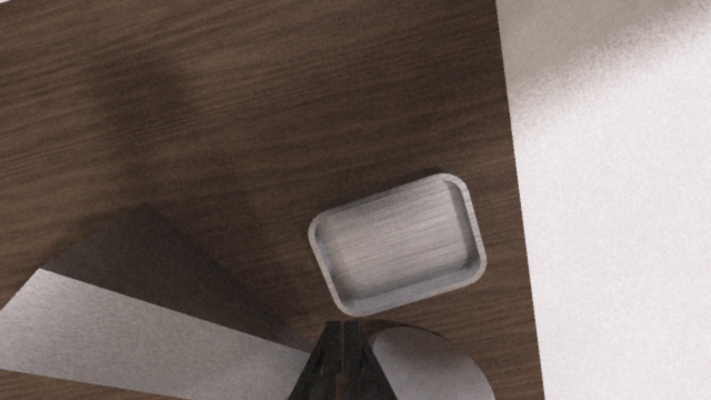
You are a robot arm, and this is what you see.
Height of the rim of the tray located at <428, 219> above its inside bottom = 0.5 inches
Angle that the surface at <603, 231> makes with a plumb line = 90°
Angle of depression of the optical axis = 72°
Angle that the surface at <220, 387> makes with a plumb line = 62°
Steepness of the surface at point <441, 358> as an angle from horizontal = 90°
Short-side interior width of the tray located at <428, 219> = 2.4 inches
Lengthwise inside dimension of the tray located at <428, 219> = 3.2 inches
